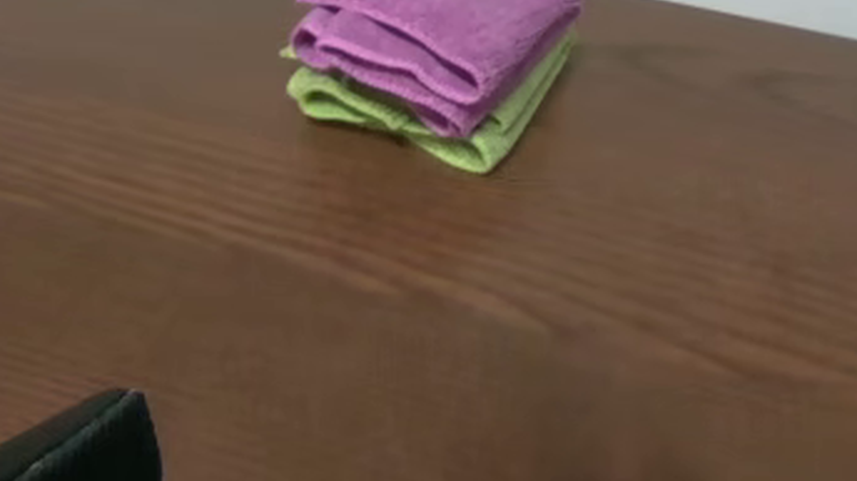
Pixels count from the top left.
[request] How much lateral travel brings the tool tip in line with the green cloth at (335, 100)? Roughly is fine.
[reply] 4 inches to the left
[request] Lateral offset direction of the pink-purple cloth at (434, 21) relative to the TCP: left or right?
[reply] left
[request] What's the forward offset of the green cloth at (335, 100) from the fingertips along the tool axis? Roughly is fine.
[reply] about 12 inches
